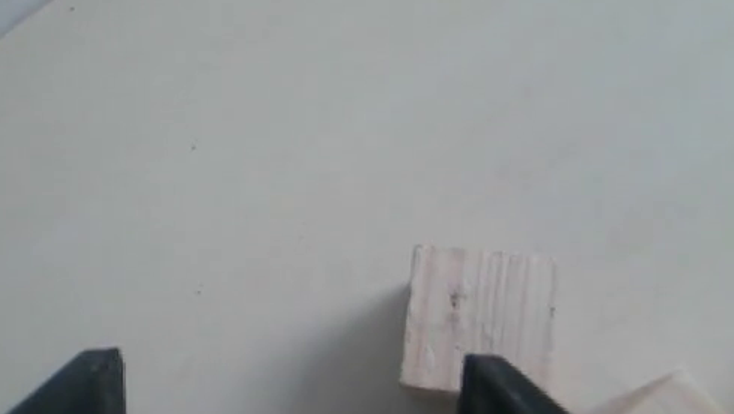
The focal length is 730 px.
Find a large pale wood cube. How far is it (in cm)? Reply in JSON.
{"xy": [478, 302], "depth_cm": 25.1}
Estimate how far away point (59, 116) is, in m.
0.374
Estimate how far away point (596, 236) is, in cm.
29.8
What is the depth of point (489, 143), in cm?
31.9
